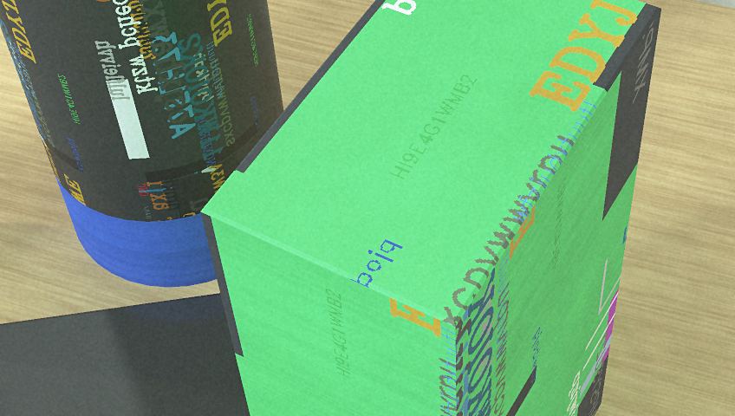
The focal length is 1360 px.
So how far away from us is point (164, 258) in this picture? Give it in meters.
0.494

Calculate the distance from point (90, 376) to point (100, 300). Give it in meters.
0.039

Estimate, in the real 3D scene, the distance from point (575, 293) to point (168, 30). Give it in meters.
0.148

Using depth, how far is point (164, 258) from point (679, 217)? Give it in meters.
0.194

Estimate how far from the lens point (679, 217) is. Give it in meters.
0.515

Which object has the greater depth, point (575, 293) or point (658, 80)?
point (658, 80)

